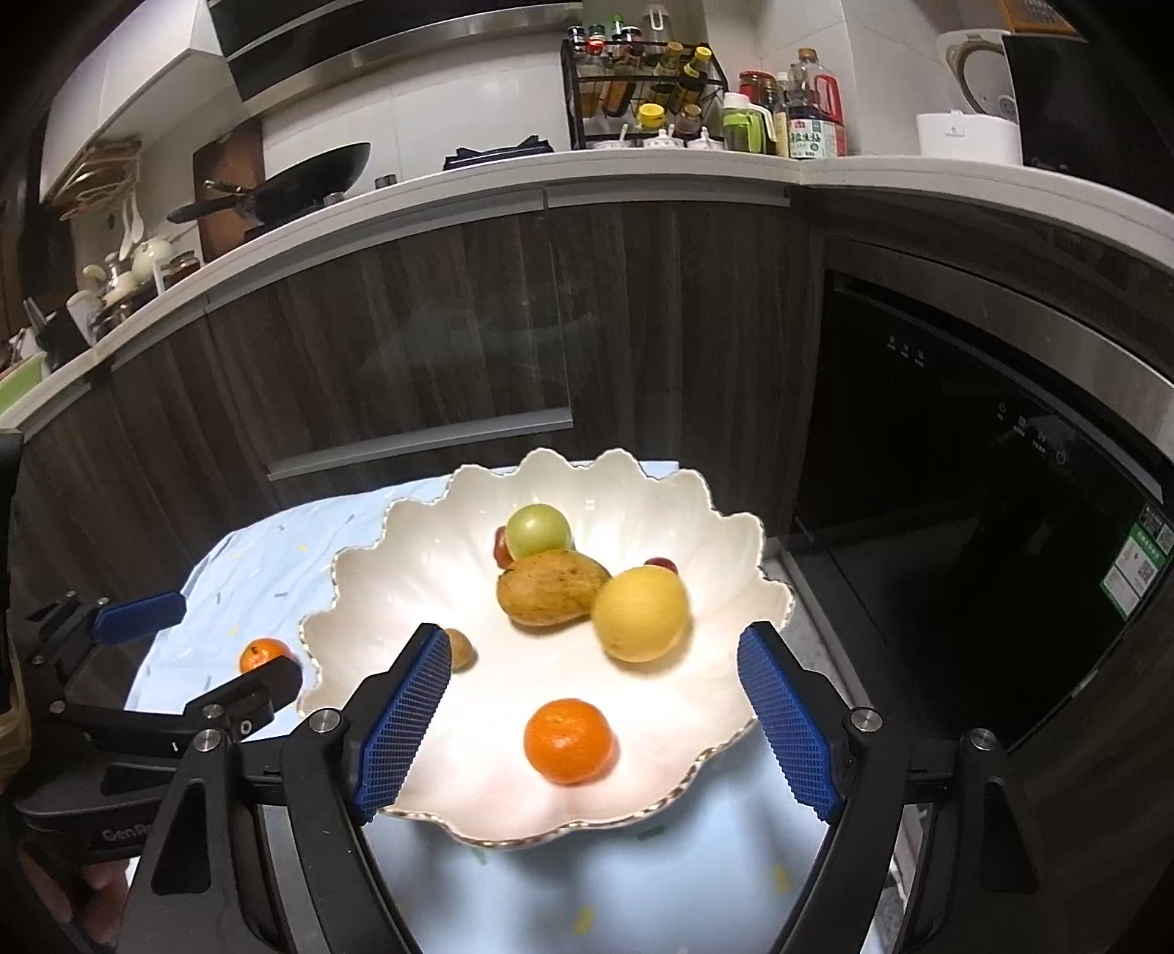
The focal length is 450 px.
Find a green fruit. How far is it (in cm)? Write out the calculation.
Location: (538, 533)
Edges: (505, 536), (568, 522)
Span in pixels = √((568 - 505)² + (536 - 522)²) = 65 px
Real span ≈ 4.7 cm
Distance from the camera = focal length · real span / span in pixels = 450 · 4.7 / 65 = 32.5 cm
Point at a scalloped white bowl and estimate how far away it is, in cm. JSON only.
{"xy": [734, 547], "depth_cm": 26.9}
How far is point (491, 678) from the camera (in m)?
0.27
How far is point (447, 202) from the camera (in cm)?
48.9
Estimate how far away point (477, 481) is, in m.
0.35
